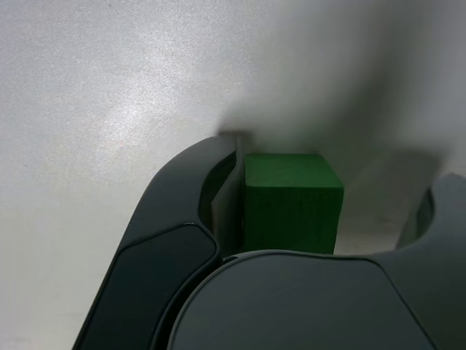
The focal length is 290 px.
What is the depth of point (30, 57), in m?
0.124
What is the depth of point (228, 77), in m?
0.126
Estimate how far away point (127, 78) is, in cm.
12.7
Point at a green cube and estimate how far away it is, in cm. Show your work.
Pixel: (290, 200)
Edges: (245, 201), (341, 205)
Size in the image = sqrt((341 - 245)^2 + (205 - 201)^2) = 96 px
True size ≈ 3.5 cm
Distance = focal length * true size / size in the image = 290 * 3.5 / 96 = 10.6 cm
